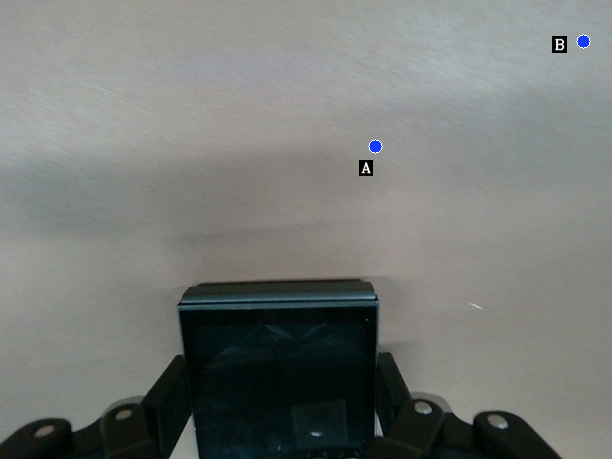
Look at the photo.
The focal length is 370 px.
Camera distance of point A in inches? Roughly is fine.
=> 5
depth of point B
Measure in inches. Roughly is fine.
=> 5
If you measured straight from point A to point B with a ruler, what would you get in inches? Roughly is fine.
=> 3
